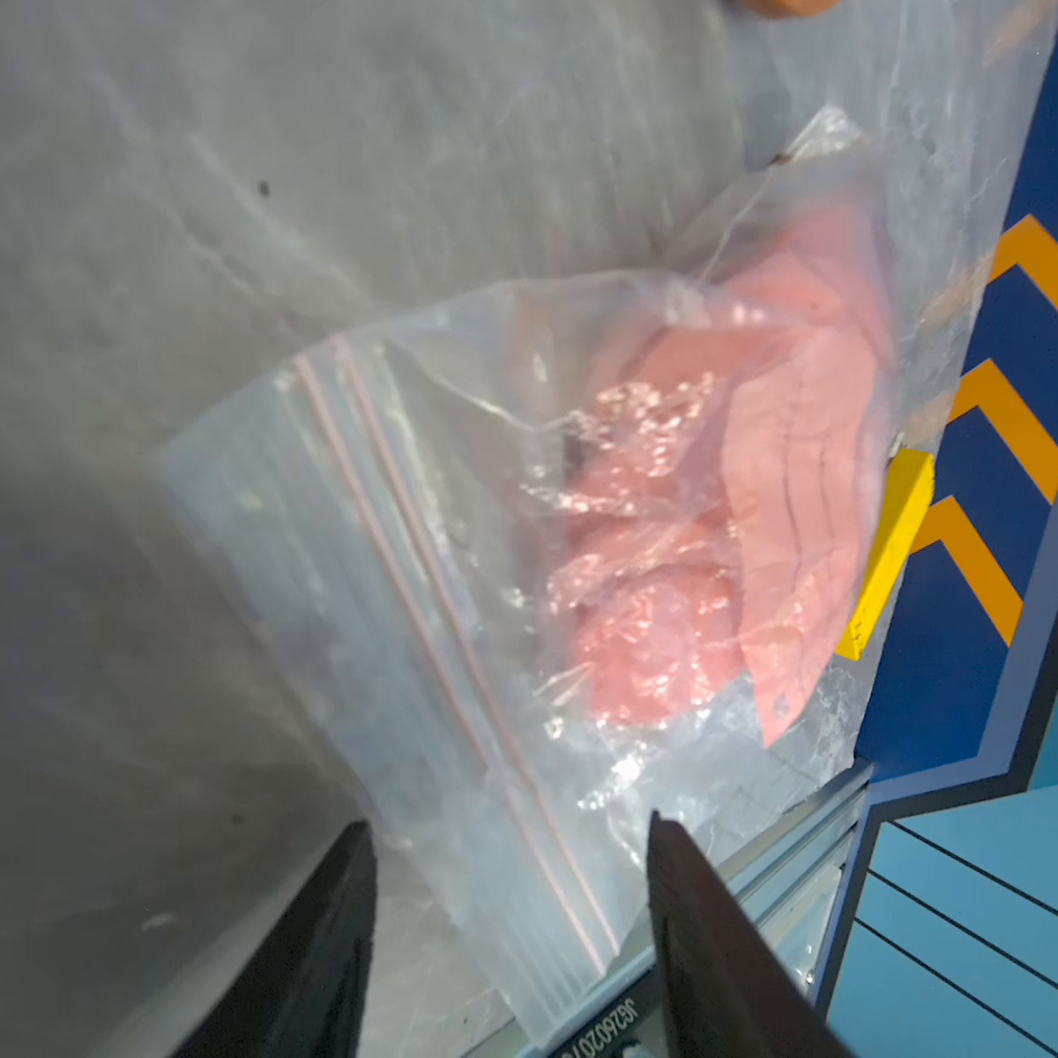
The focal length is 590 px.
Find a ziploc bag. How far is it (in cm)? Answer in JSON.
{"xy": [617, 641], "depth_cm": 11.2}
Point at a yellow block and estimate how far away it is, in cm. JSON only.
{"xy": [912, 468], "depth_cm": 26.3}
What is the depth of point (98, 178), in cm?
6.3
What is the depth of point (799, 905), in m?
0.35
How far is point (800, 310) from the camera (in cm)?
10.3
